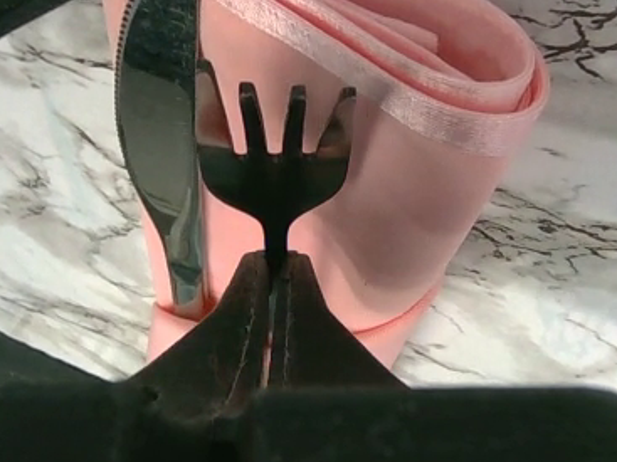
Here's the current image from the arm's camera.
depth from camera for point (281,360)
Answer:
Approx. 3.5 inches.
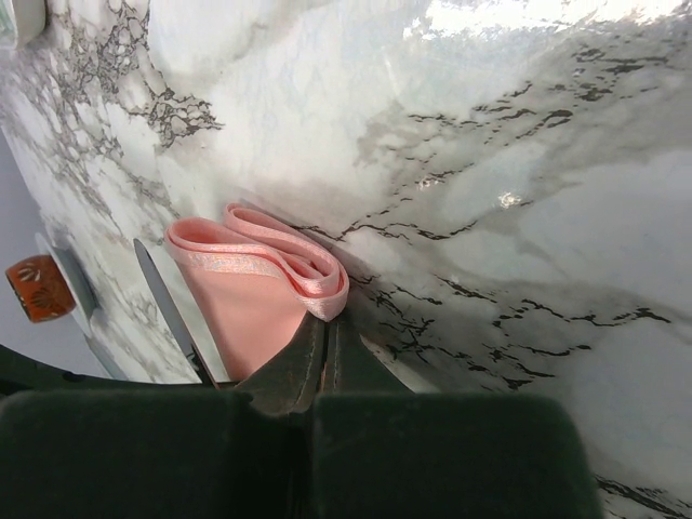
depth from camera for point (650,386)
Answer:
Approx. 3.4 inches.
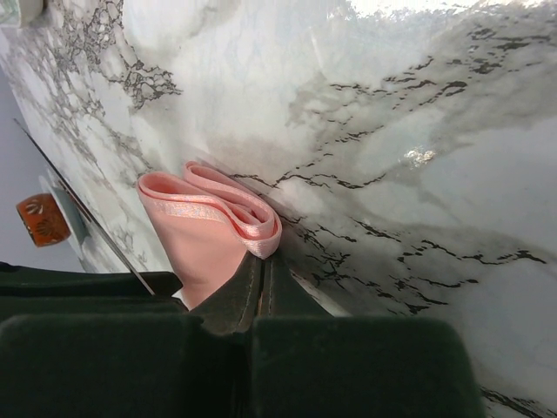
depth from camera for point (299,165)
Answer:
Approx. 4.8 inches.
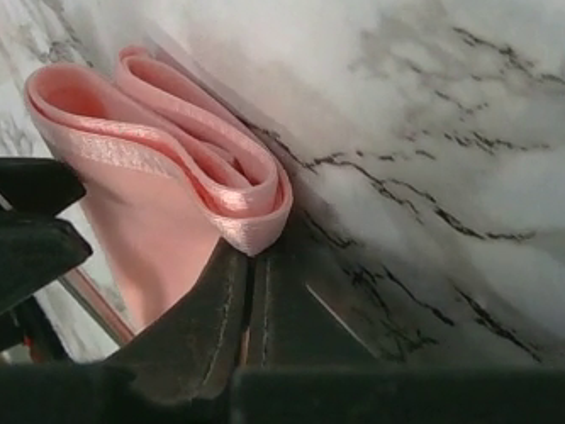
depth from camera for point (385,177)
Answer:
Approx. 4.4 inches.
